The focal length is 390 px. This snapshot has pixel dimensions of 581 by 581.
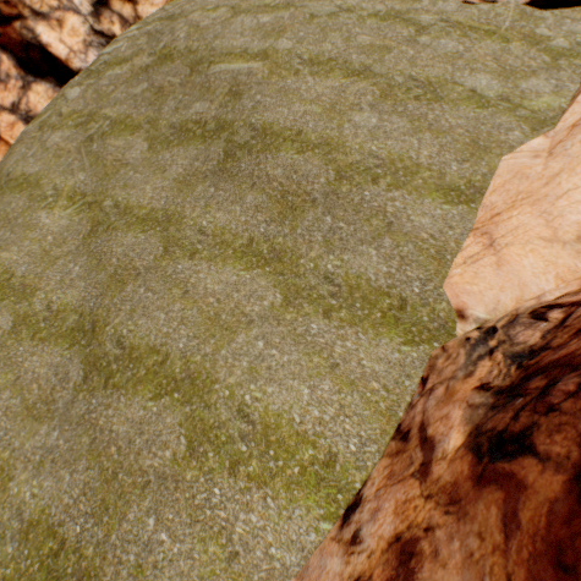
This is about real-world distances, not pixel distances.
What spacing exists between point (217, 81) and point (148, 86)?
121 inches

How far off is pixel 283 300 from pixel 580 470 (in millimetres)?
5148

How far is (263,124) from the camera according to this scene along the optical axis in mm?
9949

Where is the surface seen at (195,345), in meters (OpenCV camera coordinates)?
(-1.74, 0.98, 7.06)

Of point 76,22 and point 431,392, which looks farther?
point 76,22

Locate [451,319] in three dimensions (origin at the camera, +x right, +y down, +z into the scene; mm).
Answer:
(2793, 493, 6978)

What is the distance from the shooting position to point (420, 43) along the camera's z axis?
35.6 feet

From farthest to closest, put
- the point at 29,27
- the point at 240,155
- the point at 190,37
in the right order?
the point at 29,27
the point at 190,37
the point at 240,155

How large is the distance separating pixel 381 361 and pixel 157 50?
14.1 meters

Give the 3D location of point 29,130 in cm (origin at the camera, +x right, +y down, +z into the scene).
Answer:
(-1032, -636, 1477)

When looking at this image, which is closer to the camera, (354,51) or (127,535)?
(127,535)

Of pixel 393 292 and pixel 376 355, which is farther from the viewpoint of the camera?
pixel 393 292

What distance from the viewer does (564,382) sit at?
368cm

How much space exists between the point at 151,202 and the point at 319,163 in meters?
4.57

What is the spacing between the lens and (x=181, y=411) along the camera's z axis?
20.9 feet

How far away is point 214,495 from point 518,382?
13.8 ft

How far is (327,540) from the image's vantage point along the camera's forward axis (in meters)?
5.16

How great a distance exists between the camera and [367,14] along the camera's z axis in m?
12.1

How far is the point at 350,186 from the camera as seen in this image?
27.4 feet

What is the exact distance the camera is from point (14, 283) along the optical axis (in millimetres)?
10032

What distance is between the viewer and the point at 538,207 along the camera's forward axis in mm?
7109

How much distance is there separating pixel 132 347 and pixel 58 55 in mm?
15393

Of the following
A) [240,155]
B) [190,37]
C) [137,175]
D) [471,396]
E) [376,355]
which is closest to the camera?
[471,396]
